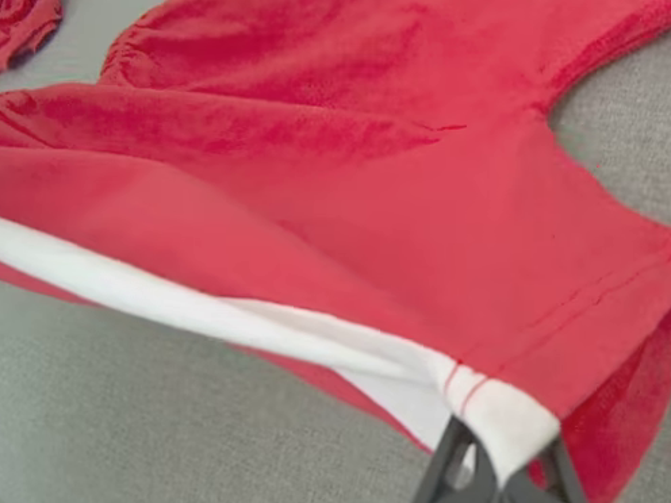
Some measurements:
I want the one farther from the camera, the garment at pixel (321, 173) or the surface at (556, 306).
the garment at pixel (321, 173)

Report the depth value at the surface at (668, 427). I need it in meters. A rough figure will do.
0.19 meters

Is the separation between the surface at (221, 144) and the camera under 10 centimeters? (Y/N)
N

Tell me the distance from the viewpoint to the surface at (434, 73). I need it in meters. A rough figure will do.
0.30 meters

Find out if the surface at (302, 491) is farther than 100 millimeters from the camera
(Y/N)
Y

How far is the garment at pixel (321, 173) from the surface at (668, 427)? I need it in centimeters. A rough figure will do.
17 centimeters

